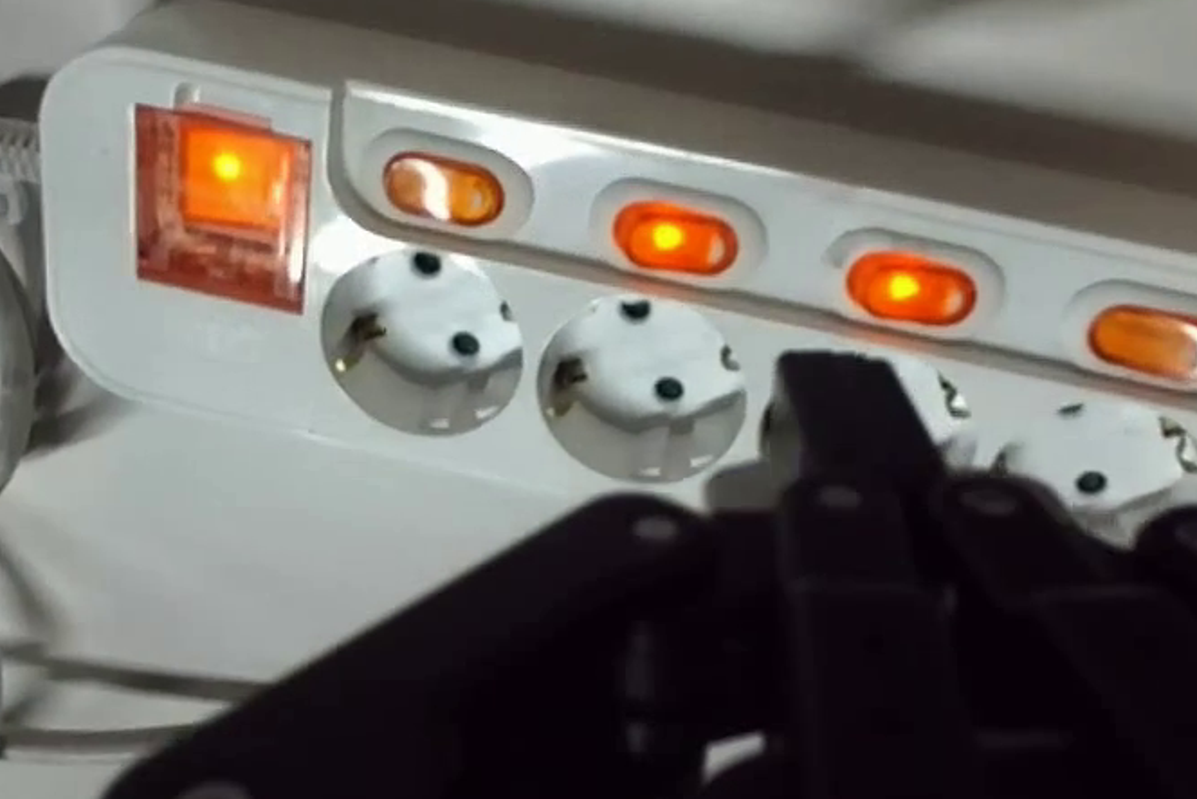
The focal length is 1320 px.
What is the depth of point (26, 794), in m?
0.377
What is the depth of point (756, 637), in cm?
12.4
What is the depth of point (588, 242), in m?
0.235
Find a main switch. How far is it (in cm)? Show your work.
Position in the image: (233, 190)
Opposite edges: (135, 202), (308, 214)
Size in pixels = √((308 - 135)² + (214 - 202)²) = 173 px
Physical size ≈ 3.3 cm
Distance = focal length · physical size / size in pixels = 1320 · 3.3 / 173 = 25.2 cm
